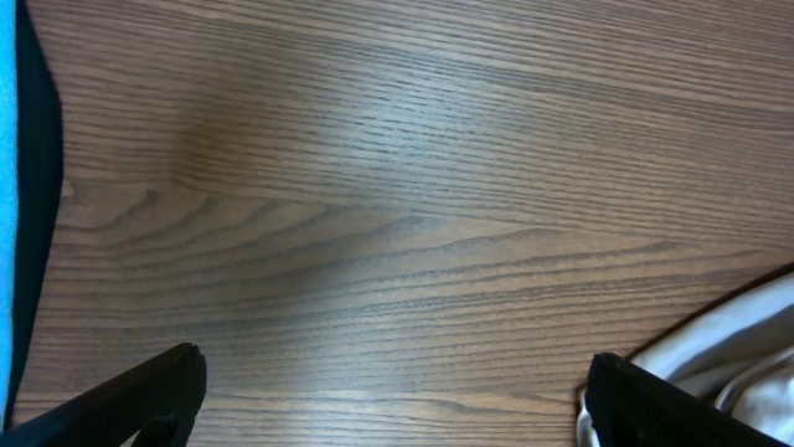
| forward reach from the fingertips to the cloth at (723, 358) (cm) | 16.4 |
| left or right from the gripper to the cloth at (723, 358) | right |
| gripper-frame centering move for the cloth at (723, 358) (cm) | right by 25.5, then down by 15.8 |
